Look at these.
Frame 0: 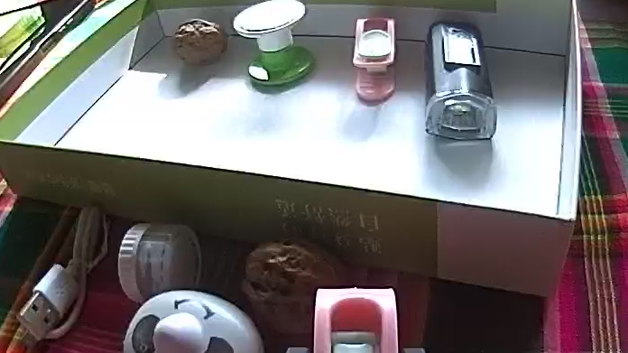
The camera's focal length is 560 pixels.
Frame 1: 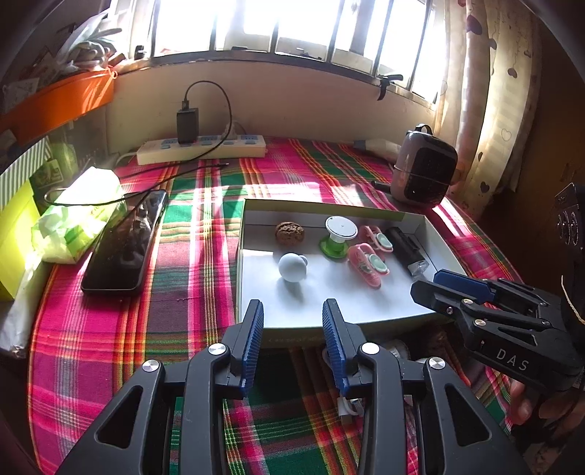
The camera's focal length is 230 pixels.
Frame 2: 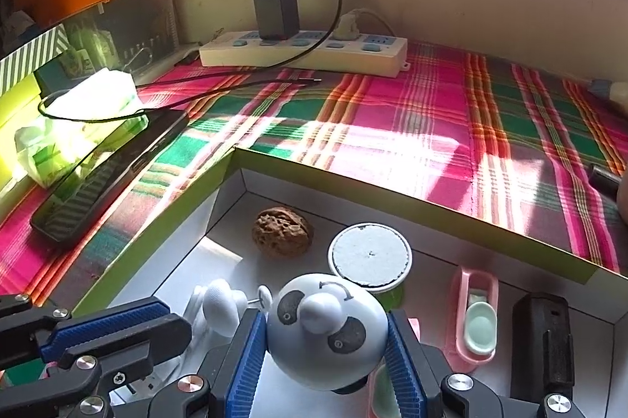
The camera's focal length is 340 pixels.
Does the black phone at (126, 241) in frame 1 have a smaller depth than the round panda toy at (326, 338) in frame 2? no
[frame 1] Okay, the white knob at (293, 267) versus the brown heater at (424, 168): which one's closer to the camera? white knob
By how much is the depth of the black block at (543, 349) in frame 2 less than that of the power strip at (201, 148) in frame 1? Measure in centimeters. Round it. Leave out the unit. 25
